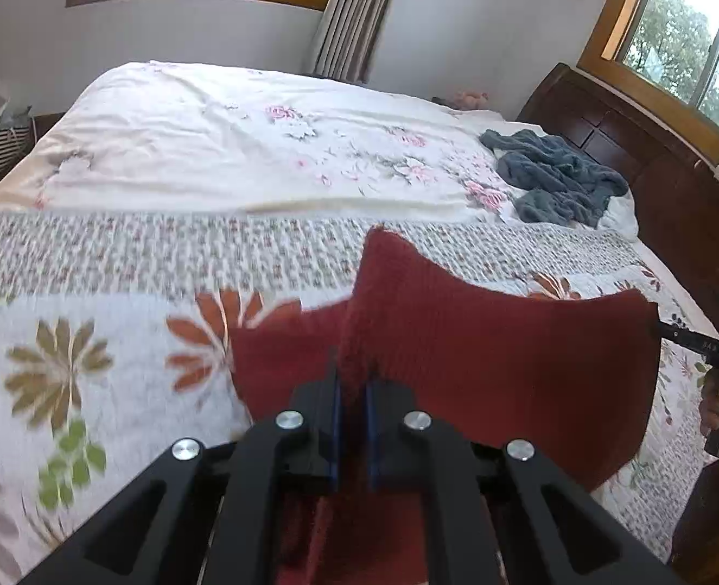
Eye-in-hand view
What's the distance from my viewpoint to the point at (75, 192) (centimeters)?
38 cm
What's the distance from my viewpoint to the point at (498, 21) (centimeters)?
145 cm
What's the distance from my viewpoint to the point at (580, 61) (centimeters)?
121 cm
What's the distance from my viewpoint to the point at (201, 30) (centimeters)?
112 cm
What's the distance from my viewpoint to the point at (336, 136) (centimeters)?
81 cm
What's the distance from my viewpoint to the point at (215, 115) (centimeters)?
68 cm
